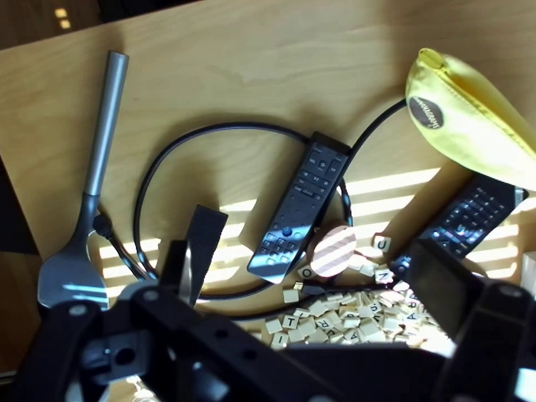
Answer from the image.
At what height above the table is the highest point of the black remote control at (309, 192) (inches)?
1.0 inches
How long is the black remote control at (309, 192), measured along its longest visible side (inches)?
7.2 inches
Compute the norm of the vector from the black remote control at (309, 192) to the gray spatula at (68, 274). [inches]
11.9 inches
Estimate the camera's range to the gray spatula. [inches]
19.4 inches
